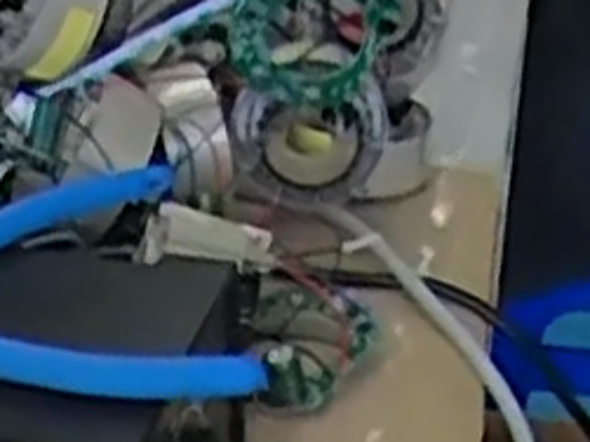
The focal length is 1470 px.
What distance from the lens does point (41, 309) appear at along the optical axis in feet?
1.396

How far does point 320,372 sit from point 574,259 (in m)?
0.754

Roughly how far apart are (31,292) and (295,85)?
190 mm

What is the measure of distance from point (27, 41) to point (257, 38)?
0.294 feet

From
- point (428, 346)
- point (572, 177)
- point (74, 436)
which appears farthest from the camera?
point (572, 177)

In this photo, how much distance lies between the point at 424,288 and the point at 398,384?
5.9 cm

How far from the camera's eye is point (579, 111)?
1213 mm

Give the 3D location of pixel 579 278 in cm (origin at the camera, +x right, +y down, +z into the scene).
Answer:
(24.3, 4.9, 125.9)

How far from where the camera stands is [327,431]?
52.0 cm

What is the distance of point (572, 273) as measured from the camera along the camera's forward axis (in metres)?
1.260

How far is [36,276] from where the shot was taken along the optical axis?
0.436 meters

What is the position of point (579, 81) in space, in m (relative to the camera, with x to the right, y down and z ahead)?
(0.234, -0.115, 1.215)

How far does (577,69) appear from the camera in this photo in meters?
1.214

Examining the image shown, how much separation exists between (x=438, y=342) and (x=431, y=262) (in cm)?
8.9

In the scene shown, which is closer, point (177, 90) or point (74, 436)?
point (74, 436)

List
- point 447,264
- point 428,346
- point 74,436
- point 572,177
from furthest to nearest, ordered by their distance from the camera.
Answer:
point 572,177
point 447,264
point 428,346
point 74,436

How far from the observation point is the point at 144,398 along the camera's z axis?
0.377 meters

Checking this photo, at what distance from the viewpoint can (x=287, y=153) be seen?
65.8cm

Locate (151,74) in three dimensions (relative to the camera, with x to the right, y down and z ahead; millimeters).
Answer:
(-60, -61, 613)

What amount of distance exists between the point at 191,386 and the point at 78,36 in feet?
0.732

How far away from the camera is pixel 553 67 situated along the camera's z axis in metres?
1.219

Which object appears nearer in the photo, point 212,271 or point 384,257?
point 212,271
